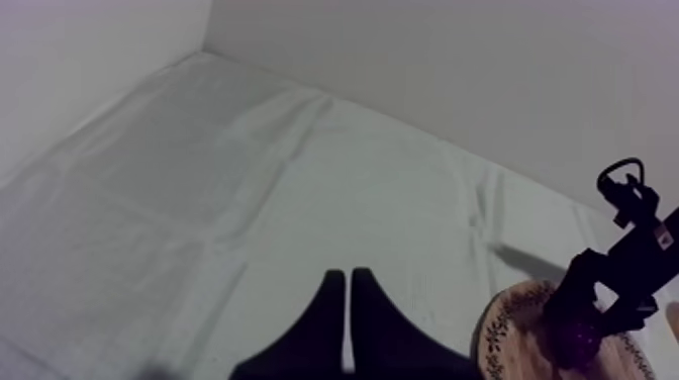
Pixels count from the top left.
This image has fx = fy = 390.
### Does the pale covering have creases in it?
Yes, several creases run across it.

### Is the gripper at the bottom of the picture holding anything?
No, there is nothing visible between its two dark fingers.

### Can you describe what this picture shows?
Two dark gripper fingers reach over a pale, creased surface, with a black robot arm or similar mechanism above a round wooden item with a dark decorative border at the lower right.

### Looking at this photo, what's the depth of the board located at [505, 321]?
~37.6 cm

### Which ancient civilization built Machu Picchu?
The Inca

